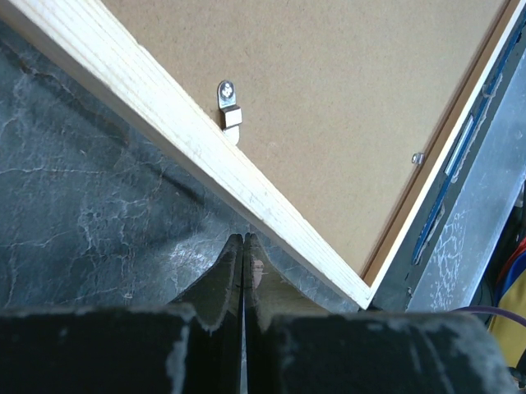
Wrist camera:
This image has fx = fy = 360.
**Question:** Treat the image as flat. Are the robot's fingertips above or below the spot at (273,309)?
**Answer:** above

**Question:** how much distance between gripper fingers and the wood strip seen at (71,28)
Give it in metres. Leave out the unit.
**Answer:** 0.099

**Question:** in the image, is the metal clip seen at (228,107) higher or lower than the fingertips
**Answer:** higher

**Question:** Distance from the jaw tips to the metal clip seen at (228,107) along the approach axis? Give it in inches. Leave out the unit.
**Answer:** 1.2

